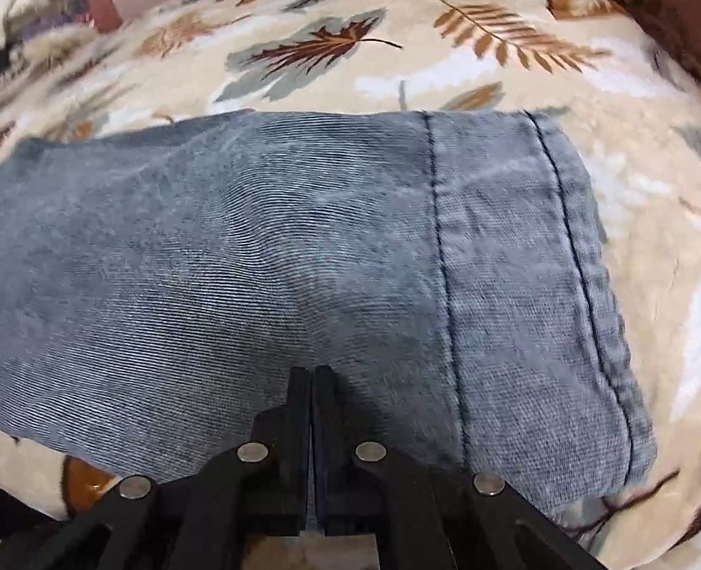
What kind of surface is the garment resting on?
A soft, patterned blanket or cover
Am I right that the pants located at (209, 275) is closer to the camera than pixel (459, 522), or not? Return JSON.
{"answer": false}
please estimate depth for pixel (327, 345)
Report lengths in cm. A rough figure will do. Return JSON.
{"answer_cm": 12}
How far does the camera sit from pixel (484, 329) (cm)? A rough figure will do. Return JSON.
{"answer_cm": 11}
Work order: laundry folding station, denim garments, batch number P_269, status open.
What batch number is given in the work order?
The batch number is P_269.
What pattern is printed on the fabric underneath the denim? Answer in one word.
Leaves
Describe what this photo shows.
A black two-fingered gripper reaches in from the bottom edge toward a piece of grayish-blue denim clothing. The denim has dark stitched seams near its right end. It lies on a soft, cream-colored fabric printed with leaves in brown, orange and gray.
